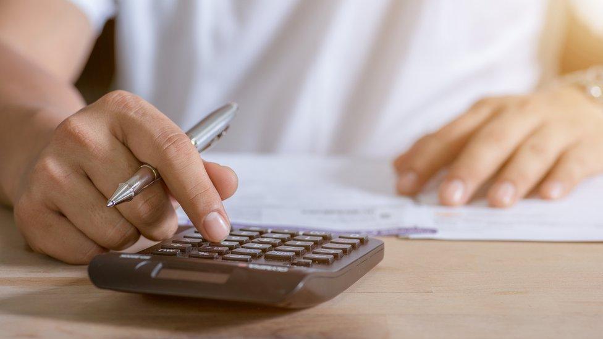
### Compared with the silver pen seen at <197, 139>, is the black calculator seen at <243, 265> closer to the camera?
Yes.

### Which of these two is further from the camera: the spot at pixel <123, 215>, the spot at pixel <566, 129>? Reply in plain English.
Between the spot at pixel <123, 215> and the spot at pixel <566, 129>, the more distant from the lens is the spot at pixel <566, 129>.

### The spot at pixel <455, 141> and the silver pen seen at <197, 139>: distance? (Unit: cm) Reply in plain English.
distance from the spot at pixel <455, 141> to the silver pen seen at <197, 139> is roughly 26.9 centimeters

